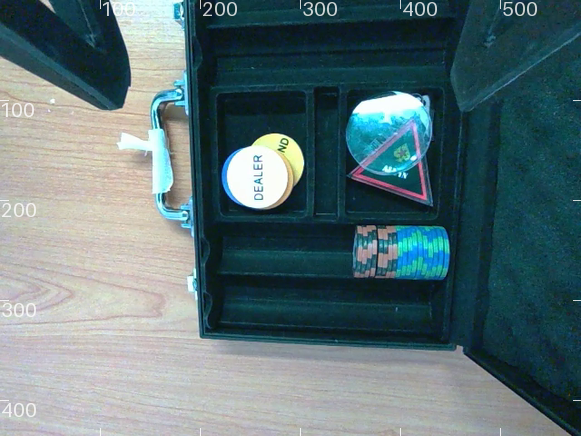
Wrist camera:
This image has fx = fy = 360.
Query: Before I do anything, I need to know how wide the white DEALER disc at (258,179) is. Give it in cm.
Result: 4.8
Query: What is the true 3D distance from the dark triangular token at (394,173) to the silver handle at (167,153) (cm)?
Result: 18.4
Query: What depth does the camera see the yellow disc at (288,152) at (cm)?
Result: 27.8
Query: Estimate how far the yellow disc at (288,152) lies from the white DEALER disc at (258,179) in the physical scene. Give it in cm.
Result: 3.2
